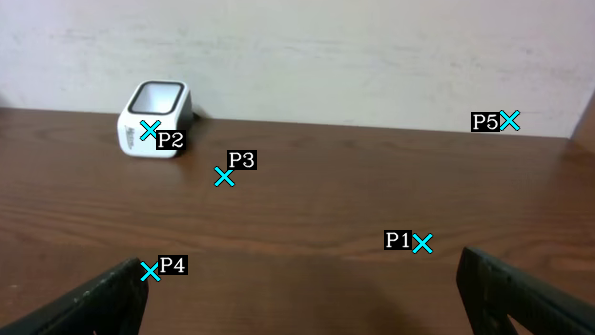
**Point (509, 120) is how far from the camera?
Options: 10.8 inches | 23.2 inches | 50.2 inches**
23.2 inches

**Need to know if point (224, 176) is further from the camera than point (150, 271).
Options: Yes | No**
Yes

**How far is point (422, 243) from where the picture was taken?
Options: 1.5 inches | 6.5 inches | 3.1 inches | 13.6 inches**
13.6 inches

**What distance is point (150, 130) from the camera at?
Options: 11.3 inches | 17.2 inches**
17.2 inches

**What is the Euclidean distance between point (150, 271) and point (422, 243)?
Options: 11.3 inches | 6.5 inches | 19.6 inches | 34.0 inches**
11.3 inches

